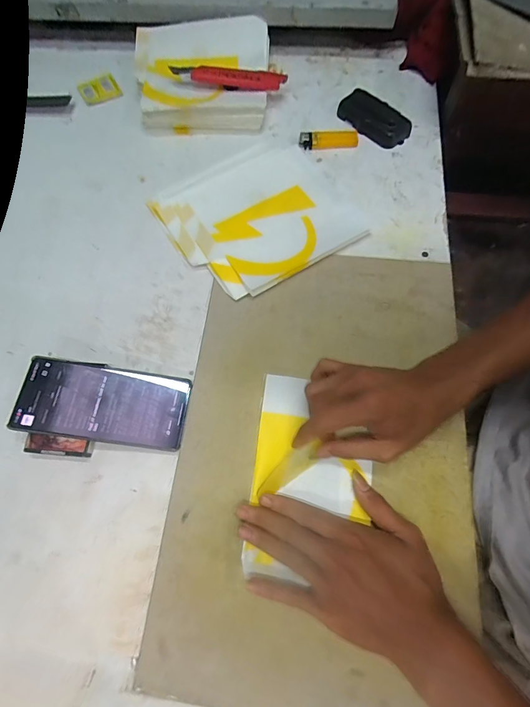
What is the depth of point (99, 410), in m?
0.353
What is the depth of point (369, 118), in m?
0.483
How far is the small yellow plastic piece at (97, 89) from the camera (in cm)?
54.9
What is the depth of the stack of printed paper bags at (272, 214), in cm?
44.8
